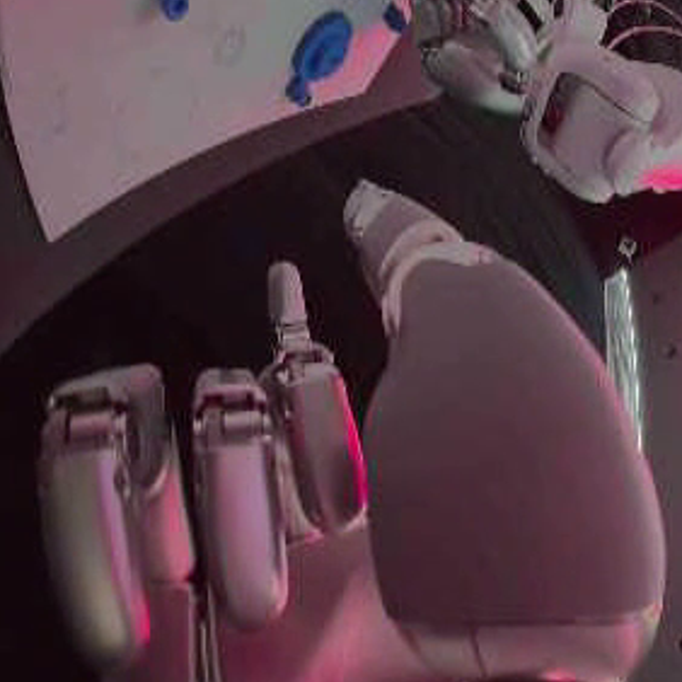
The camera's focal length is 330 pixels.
How far from the camera would you say the spot at (233, 160) is? Answer in a sentence. The depth is 0.334 m.
Quick one: the spot at (175, 134) nearer the lens than the spot at (153, 54)? no
Estimate the distance from the camera to the spot at (165, 71). Tell me briefly. Roughly 0.161 m from the viewpoint.
closest to cam between the spot at (90, 255) and the spot at (185, 197)? Answer in a sentence. The nearer one is the spot at (90, 255).
